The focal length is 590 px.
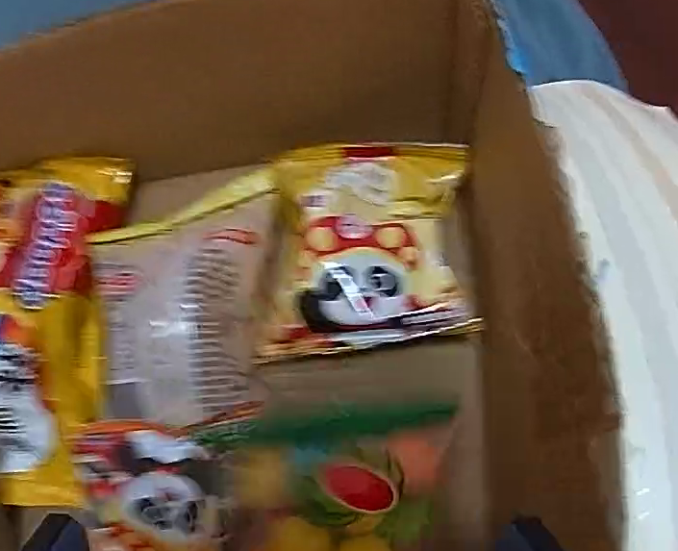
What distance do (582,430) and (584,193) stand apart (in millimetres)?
169

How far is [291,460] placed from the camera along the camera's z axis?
8.14 inches

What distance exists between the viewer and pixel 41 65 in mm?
207

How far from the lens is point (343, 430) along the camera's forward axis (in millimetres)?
214

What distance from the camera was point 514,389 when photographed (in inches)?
7.54

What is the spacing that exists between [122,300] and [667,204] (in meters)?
0.26

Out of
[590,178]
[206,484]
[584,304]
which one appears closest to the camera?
[584,304]

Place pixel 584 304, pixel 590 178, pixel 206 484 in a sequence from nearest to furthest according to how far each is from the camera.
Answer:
pixel 584 304 → pixel 206 484 → pixel 590 178

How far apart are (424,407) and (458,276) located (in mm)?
53

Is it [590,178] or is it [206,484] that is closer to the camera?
[206,484]

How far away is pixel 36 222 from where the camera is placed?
24.9cm

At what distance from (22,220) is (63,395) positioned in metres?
0.09

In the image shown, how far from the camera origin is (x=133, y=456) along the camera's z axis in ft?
0.68

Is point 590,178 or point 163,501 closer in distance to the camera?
point 163,501

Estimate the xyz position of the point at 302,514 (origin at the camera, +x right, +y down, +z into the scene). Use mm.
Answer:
(-12, 85, 200)

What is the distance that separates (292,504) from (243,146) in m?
0.16

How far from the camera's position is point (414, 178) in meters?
0.24

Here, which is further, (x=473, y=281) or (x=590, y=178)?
(x=590, y=178)

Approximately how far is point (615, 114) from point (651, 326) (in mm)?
139

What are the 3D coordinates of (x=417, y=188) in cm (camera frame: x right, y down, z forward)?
(3.2, -3.5, 23.7)

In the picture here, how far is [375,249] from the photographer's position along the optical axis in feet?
0.74

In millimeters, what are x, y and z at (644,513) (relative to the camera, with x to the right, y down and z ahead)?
(128, 91, 205)

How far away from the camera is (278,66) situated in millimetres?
224
